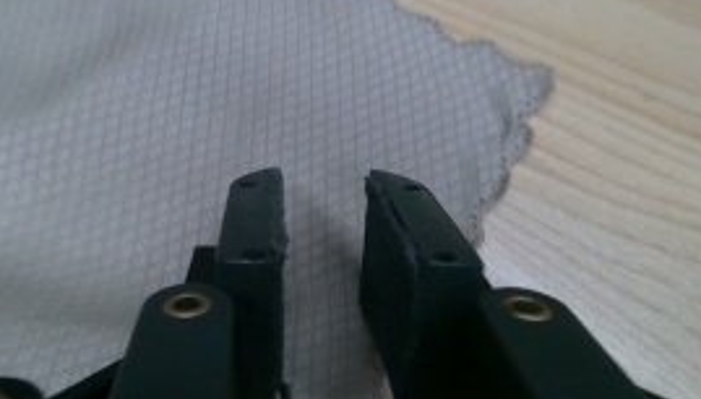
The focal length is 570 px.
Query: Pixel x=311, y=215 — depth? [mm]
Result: 108 mm
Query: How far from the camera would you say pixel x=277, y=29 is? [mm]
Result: 136 mm
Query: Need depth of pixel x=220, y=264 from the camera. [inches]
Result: 2.8 in
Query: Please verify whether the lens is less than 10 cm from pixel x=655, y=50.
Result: no
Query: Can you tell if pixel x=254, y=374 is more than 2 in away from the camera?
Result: yes
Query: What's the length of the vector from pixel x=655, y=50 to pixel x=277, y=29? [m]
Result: 0.093 m
